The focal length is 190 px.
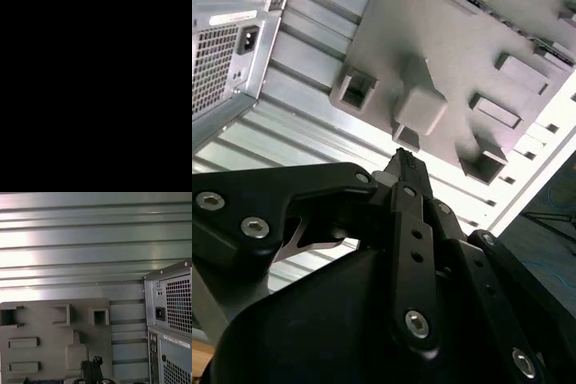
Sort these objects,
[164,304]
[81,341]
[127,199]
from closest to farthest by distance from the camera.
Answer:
[164,304], [81,341], [127,199]

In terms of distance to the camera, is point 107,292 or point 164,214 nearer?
point 107,292

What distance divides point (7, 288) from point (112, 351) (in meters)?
0.245

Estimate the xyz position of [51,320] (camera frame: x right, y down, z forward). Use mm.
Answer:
(-86, 64, 361)

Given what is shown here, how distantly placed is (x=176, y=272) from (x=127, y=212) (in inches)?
7.37

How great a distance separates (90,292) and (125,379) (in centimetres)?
18.8

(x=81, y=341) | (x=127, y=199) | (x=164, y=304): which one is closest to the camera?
(x=164, y=304)

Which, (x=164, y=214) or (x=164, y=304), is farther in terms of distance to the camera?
(x=164, y=214)

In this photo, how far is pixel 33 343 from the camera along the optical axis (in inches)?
13.60

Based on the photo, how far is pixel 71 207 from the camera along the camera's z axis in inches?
15.29

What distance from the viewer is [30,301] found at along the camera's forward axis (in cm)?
36.0

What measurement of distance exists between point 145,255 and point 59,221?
0.621ft

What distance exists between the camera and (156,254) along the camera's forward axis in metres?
0.401

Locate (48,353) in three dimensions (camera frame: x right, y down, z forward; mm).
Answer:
(-91, 127, 356)

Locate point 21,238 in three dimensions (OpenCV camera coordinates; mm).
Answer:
(-150, -101, 373)

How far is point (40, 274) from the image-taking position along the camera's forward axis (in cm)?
37.2

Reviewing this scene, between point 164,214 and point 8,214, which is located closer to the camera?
point 8,214

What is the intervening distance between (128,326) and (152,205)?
253 mm

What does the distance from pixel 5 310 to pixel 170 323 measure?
28.9cm

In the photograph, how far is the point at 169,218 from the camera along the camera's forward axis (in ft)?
1.345

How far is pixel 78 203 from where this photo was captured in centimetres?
39.0

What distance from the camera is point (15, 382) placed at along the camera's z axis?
32.6 cm

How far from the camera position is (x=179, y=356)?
26.7cm
